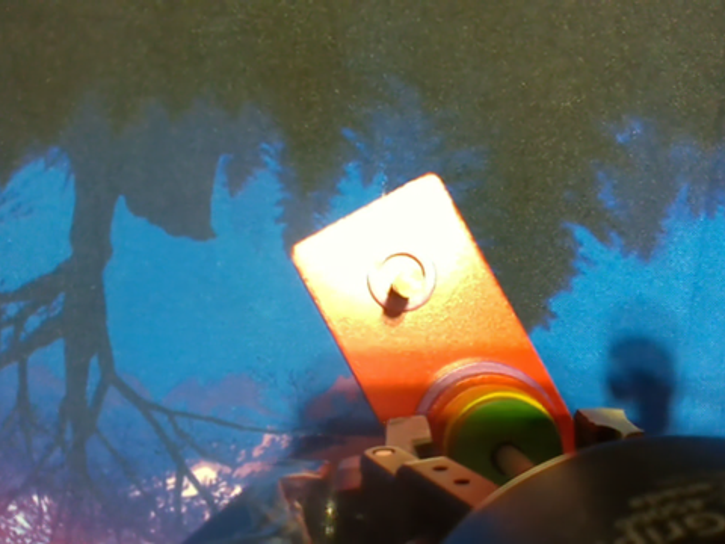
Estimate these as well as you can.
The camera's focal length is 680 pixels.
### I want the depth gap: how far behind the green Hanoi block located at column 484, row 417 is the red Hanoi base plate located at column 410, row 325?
About 4.0 centimeters.

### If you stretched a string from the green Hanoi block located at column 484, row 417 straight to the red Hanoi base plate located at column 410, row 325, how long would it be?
About 4.9 centimeters.

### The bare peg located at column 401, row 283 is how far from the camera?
About 23.0 centimeters.

